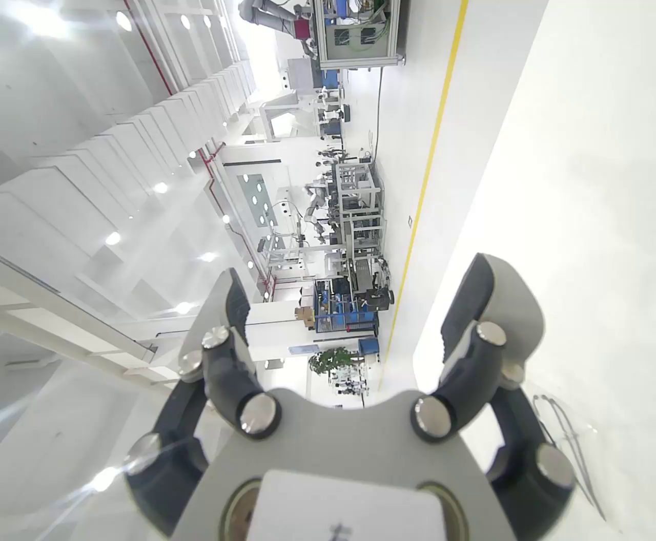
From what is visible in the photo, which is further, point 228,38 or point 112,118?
point 228,38

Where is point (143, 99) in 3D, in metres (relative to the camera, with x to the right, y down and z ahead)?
(-3.081, -2.322, 3.442)

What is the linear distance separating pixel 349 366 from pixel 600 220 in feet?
21.409

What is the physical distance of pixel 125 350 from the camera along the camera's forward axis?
13.275ft

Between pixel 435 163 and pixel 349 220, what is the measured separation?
94.70 inches

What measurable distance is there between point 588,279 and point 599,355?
0.227ft

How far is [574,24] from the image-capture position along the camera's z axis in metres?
0.201

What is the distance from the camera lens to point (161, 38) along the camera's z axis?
3.213 m

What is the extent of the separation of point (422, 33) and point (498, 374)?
2831 millimetres

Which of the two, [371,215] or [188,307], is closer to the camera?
[371,215]

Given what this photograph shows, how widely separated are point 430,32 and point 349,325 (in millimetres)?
4965

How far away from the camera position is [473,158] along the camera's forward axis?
1481mm

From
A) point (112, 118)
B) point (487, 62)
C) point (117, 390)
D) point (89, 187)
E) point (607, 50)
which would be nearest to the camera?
point (607, 50)

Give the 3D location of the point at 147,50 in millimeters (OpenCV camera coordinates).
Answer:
(-2954, -2998, 3366)

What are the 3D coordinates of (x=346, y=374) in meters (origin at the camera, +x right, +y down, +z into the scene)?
(-0.027, 3.281, 6.164)

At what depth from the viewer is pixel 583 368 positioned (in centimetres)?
22.3

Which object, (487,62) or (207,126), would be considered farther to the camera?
(207,126)

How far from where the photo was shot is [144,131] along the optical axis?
119.34 inches

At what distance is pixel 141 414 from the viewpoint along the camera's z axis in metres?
4.277

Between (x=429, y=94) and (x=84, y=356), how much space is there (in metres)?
6.100

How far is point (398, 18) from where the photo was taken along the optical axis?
226.8 cm

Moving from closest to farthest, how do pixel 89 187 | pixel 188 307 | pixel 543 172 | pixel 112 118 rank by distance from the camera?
pixel 543 172
pixel 89 187
pixel 112 118
pixel 188 307

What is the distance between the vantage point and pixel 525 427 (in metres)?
0.066
